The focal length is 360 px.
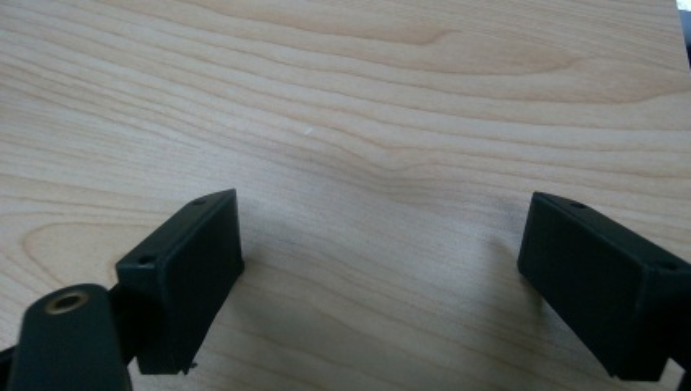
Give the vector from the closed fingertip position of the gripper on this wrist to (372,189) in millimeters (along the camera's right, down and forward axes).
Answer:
(0, -8, 4)

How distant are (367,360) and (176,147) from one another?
0.308 feet

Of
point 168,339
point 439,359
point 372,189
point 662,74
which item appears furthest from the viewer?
point 662,74

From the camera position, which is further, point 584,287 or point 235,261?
point 235,261

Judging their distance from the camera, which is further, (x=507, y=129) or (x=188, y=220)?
(x=507, y=129)

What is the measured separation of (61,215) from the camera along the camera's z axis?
0.369 feet

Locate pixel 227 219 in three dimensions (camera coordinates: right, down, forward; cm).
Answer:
(-2.8, 0.6, 8.3)

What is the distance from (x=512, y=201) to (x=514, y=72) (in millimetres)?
57

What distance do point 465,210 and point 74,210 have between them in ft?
0.413

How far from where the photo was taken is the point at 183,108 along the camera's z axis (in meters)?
0.131

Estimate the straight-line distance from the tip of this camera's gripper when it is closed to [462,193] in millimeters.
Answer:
31

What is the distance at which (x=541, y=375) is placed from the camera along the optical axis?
93mm

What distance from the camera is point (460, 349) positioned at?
0.096 metres

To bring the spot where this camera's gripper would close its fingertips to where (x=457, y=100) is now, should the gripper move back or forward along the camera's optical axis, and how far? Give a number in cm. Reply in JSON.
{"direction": "forward", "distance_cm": 2.1}

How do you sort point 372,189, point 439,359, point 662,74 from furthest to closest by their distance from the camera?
point 662,74 → point 372,189 → point 439,359

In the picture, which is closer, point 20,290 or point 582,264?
point 582,264

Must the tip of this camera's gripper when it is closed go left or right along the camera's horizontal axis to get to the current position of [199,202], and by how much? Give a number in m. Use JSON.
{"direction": "left", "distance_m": 0.043}

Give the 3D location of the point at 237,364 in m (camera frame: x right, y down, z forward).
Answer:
(-0.029, 0.045, 0.094)

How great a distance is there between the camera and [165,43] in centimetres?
14.7

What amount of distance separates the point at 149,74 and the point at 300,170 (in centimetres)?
7.6

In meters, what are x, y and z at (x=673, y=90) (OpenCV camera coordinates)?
(0.127, -0.040, 0.136)

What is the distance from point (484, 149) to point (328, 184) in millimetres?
56

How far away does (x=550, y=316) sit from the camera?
3.93 inches

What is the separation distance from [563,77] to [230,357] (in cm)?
15.4

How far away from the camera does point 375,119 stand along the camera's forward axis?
12.9 centimetres

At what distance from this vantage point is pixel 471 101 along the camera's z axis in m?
0.133

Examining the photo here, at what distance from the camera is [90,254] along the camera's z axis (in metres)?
0.107
